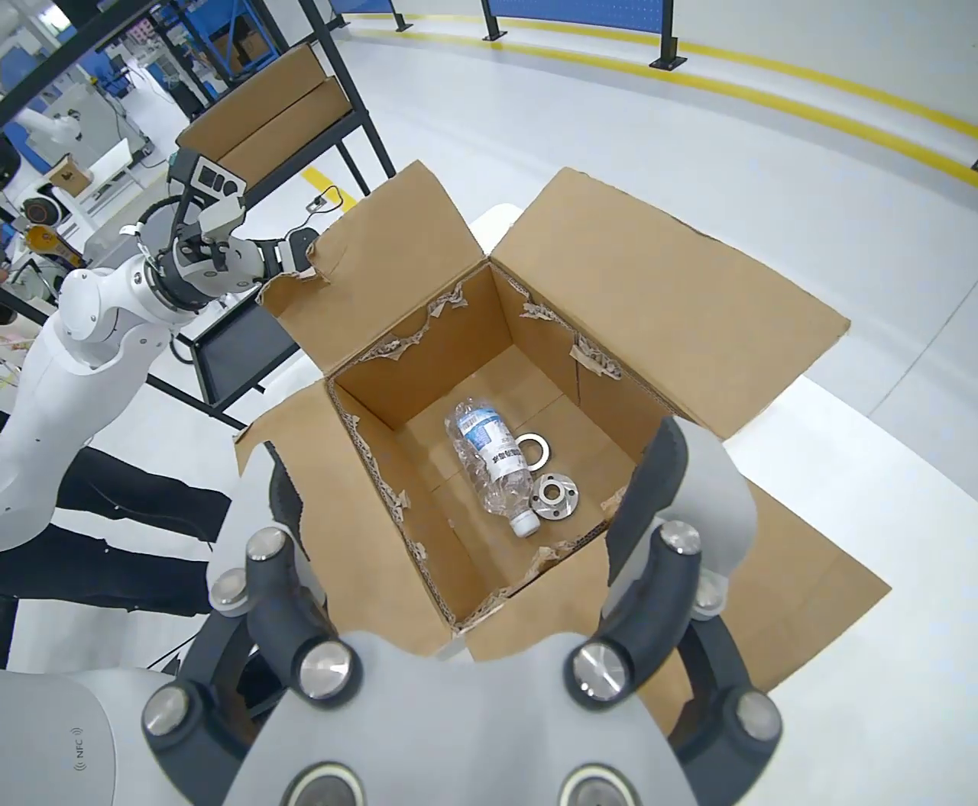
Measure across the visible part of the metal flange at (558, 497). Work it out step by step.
Real size ≈ 5.2 cm
Edge pixels: (533, 492), (577, 502)
Size in the image = √((577 - 533)² + (502 - 492)²) = 45 px
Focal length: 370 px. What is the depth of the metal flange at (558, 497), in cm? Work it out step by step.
Depth = focal length × real size / size in the image = 370 × 5.2 / 45 = 42.8 cm
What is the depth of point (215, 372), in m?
0.954
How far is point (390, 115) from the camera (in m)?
2.347
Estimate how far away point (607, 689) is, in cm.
5.6
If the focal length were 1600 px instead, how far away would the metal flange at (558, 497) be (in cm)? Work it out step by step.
Depth = focal length × real size / size in the image = 1600 × 5.2 / 45 = 184.9 cm
